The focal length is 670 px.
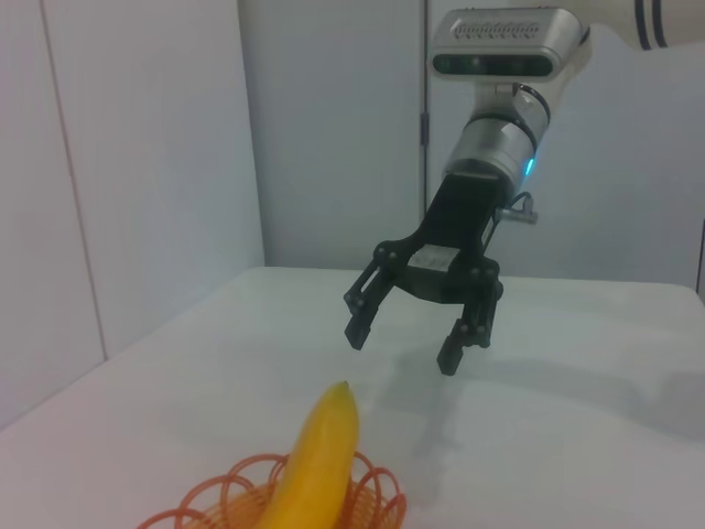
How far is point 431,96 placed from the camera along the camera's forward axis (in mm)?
907

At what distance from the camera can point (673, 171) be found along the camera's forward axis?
0.863 metres

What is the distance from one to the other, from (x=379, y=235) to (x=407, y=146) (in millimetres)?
136

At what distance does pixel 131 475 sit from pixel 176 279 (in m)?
0.337

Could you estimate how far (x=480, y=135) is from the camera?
19.77 inches

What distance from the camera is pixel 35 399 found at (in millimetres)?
590

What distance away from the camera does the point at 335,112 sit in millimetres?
946

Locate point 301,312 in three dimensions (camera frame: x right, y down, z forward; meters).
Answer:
(-0.051, 0.052, 0.784)

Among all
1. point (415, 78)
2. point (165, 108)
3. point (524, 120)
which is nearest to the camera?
point (524, 120)

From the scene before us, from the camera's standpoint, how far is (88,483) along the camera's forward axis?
1.569 feet

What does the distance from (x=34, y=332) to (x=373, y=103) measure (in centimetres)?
54.2

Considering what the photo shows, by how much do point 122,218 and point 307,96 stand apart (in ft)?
1.199

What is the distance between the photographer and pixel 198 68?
2.725ft

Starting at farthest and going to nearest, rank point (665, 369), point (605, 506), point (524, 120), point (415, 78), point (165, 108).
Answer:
point (415, 78) > point (165, 108) > point (665, 369) > point (524, 120) > point (605, 506)

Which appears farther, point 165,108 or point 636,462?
point 165,108

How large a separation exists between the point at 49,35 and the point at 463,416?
0.482 meters

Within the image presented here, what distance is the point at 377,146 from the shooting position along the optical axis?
944 millimetres

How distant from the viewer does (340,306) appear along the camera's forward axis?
797 millimetres

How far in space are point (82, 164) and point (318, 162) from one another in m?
0.402

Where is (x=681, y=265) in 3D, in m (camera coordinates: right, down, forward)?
(0.443, -0.004, 0.893)

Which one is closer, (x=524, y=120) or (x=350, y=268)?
(x=524, y=120)

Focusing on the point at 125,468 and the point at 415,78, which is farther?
the point at 415,78

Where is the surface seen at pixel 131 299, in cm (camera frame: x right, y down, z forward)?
(-22.4, 3.3, 70.9)
